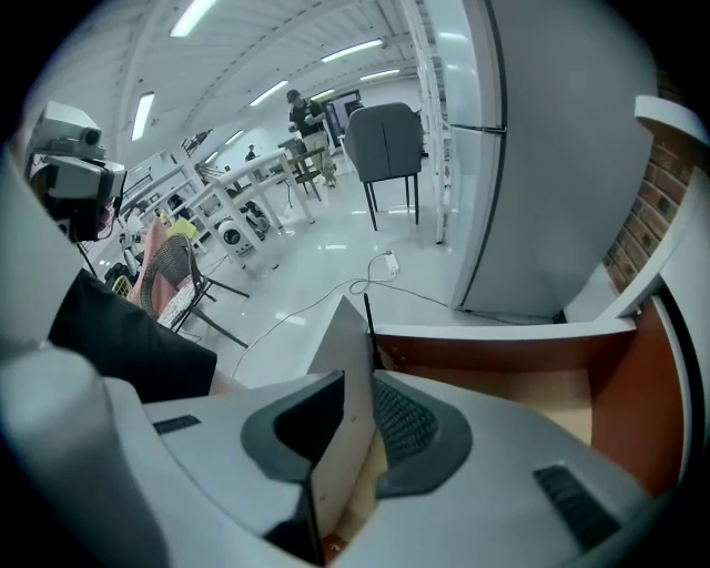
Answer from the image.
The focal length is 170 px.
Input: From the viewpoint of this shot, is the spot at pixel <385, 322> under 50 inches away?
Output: Yes.
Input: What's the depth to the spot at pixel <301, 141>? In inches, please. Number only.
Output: 66.8
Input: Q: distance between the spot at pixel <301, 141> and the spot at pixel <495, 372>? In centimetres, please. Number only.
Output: 270.4
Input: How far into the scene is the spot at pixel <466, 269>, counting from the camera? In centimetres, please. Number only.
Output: 50.0
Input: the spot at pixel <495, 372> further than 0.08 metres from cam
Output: Yes.
